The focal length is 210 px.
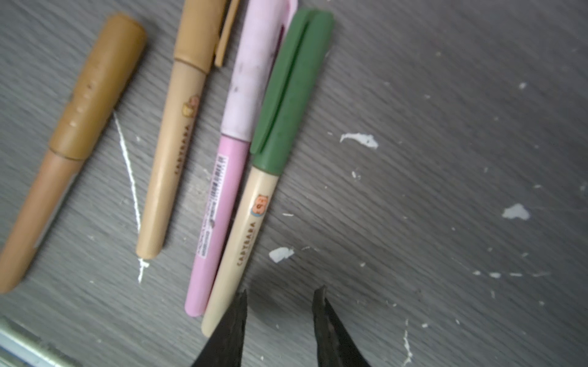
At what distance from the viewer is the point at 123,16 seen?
0.246 ft

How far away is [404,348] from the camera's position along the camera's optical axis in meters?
0.103

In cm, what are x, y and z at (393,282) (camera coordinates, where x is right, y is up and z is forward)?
(5.4, -4.4, 9.8)

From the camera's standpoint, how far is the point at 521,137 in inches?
3.36

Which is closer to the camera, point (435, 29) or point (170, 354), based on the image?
point (435, 29)

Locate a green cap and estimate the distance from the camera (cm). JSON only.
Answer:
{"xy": [292, 86], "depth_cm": 7.5}

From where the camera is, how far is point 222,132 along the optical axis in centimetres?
8.0

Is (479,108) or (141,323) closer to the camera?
(479,108)

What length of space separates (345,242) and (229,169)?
0.060 m

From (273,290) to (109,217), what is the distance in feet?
0.281

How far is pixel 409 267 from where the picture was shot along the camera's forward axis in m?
0.096

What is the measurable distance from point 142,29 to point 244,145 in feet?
0.186

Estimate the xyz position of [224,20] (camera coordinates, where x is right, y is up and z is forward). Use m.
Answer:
(-0.022, 0.060, 0.080)

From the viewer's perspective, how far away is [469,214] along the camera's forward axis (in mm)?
91

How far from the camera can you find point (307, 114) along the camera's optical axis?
87 millimetres

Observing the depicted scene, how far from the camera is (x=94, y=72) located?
77 millimetres

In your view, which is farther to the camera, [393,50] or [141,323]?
[141,323]

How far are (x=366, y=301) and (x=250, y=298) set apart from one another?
0.057 metres
